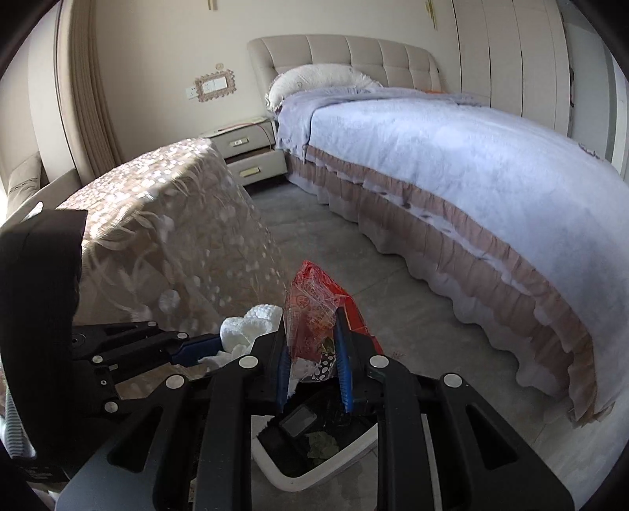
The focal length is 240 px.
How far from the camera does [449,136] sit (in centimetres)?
43.5

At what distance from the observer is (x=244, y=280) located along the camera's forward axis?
374 mm

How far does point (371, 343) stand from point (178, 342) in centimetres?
11.7

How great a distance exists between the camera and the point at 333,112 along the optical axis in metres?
0.814

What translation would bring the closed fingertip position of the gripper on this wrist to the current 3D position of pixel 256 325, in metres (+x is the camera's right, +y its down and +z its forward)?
(-0.040, 0.008, 0.026)

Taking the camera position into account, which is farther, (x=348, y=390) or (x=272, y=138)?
(x=272, y=138)

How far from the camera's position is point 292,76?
1179mm

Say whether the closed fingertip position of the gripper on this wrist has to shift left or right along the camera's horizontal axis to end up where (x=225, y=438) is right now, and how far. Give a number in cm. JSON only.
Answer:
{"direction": "left", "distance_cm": 2.3}

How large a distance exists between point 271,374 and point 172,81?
1.809m

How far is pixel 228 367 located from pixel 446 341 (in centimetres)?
64.5

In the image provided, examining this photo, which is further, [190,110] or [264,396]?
[190,110]

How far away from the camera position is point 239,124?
126.9 cm

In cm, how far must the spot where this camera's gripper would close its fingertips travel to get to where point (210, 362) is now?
7.5

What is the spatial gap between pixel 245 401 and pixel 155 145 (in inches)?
70.37

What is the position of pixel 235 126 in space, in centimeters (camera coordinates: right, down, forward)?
(-47.4, -79.3, 124.5)

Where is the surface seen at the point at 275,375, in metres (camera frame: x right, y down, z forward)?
(-0.013, 0.039, 0.073)

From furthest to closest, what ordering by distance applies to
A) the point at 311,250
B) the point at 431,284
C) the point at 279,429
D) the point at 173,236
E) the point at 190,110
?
the point at 190,110, the point at 311,250, the point at 431,284, the point at 279,429, the point at 173,236

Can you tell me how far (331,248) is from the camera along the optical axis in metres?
0.928

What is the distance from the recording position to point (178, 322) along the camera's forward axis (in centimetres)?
20.0

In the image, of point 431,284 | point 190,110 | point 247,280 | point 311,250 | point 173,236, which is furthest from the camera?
point 190,110

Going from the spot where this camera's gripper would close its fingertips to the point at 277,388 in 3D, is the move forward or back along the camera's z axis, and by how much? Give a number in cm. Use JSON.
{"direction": "back", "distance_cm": 6.0}

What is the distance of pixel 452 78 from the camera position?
75.01 inches

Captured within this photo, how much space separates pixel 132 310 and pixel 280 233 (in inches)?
36.28

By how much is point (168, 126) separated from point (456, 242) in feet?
5.679

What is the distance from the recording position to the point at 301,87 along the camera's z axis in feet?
3.952

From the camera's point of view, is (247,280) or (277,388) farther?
(247,280)

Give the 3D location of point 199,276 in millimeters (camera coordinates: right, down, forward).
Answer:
(-137, 22, 267)
